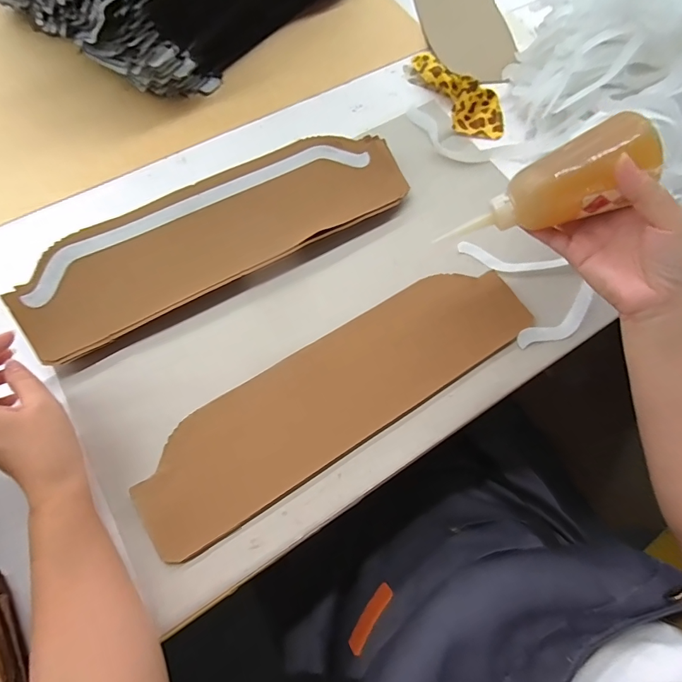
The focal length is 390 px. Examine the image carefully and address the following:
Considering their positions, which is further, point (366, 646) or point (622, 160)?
point (366, 646)

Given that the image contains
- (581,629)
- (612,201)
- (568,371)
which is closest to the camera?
(581,629)

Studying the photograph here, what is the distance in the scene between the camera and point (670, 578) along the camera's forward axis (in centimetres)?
24.4

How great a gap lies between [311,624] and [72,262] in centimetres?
45.9

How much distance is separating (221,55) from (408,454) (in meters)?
0.554

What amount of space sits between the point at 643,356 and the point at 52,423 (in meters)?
0.484

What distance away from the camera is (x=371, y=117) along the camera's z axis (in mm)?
514

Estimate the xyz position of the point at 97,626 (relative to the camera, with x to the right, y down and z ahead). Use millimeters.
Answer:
(-171, 200, 271)

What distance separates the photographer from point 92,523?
0.303 m

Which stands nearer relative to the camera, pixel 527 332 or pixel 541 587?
pixel 541 587

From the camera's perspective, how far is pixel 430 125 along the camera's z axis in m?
0.495

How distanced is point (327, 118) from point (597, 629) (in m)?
0.563

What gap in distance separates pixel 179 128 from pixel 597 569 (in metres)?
0.624

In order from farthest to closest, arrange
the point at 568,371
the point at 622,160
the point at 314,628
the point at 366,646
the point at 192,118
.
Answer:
1. the point at 568,371
2. the point at 192,118
3. the point at 314,628
4. the point at 366,646
5. the point at 622,160

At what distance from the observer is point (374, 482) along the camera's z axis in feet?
1.154

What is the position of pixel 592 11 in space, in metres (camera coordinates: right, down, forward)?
(0.274, -0.359, 0.421)

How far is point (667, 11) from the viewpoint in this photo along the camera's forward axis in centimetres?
36.8

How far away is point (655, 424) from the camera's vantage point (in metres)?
0.340

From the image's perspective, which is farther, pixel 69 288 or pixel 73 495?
pixel 69 288

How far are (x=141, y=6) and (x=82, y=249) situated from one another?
27.0 centimetres

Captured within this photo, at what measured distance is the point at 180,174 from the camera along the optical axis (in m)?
0.464

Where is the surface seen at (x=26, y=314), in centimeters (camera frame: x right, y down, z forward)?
(-29.9, -2.5, 36.8)

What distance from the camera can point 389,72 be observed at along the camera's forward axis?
21.28 inches
